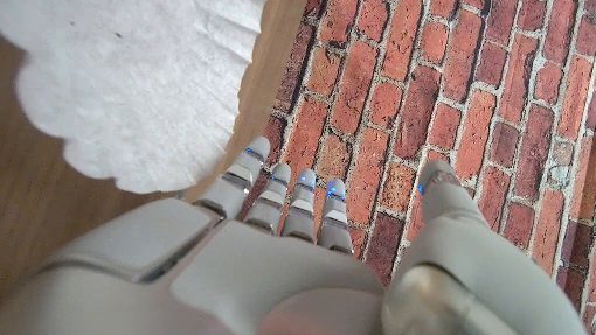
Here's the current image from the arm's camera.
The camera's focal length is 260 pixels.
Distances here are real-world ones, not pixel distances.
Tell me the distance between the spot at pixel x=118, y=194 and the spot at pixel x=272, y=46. 29.7 cm
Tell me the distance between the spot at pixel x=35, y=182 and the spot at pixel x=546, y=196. 73.2 cm
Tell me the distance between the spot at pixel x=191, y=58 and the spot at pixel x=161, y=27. 2.8 cm
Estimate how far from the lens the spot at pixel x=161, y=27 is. 16.1 cm
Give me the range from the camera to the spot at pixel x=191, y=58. 18.8 cm
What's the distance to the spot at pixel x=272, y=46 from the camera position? 39.5 cm
